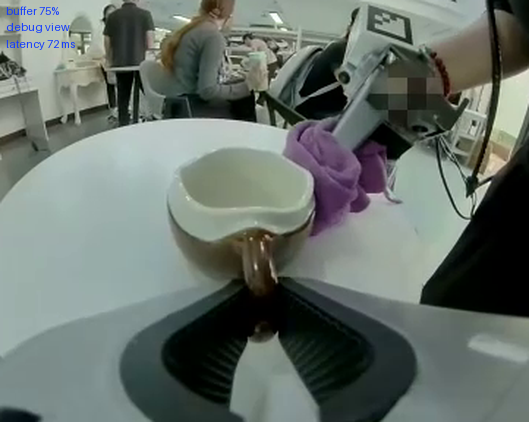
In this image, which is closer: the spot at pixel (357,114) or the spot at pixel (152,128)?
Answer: the spot at pixel (357,114)
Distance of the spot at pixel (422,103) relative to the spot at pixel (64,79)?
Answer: ~355.8 centimeters
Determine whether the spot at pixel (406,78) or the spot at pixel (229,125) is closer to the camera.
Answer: the spot at pixel (406,78)
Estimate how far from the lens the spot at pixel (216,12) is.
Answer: ~77.7 centimeters
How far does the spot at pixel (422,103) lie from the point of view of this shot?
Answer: ~16.9 centimeters
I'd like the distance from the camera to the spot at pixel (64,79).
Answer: ~189.6 centimeters
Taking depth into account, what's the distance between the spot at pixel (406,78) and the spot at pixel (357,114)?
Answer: ~6.1 centimeters
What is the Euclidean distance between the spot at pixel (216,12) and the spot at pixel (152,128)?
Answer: ~89.0 centimeters
